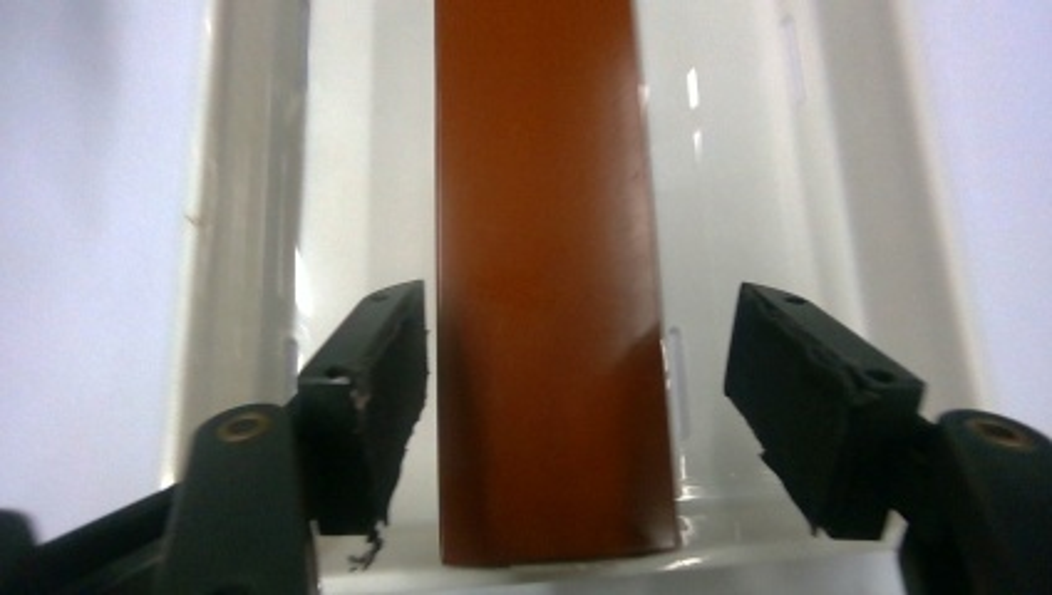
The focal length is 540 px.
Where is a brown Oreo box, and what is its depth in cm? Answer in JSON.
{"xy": [547, 249], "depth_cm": 11.8}
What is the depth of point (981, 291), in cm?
19.5
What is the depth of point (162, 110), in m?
0.17
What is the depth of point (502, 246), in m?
0.12
